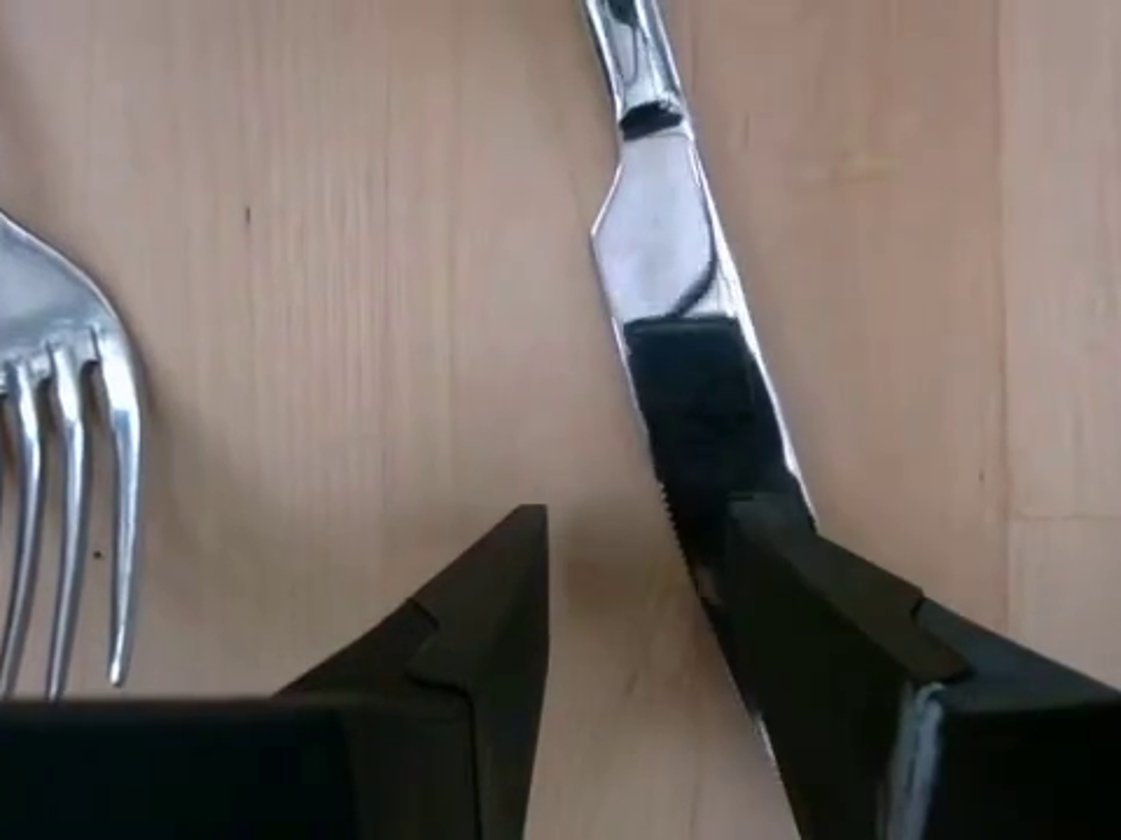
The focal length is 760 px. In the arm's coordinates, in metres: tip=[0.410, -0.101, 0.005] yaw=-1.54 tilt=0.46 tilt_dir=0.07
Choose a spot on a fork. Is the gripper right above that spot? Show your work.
Fork: at (33, 376)
Spot straight below the gripper: (635, 541)
Offset right in the picture ≈ -0.091 m
Offset up in the picture ≈ 0.024 m
Picture right, in the arm's axes = (cos(yaw), sin(yaw)) = (cos(-1.54), sin(-1.54)) = (0.031, -1.000)
Picture up, in the arm's axes = (-sin(yaw), cos(yaw)) = (1.000, 0.031)
Move = offset right × picture right + offset up × picture up = -0.091 × (0.031, -1.000) + 0.024 × (1.000, 0.031) = (0.021, 0.092) m
Goal = tip + move = (0.410, -0.101) + (0.021, 0.092) = (0.431, -0.009) m
Length of the move = √(0.021² + 0.092²) = 0.094 m
Lined up (within 0.02 m)? 0.094 ≥ 0.02, so no
